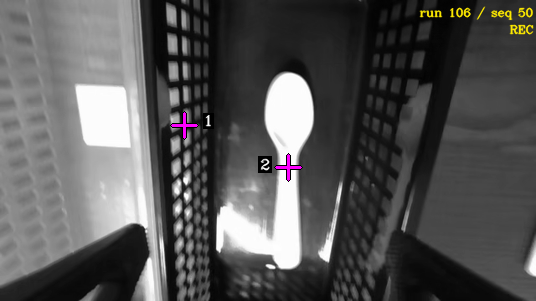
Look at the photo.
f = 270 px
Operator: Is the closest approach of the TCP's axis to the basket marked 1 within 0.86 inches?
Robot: no
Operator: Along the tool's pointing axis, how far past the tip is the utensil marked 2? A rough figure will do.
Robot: 4 inches
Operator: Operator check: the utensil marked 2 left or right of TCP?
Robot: right
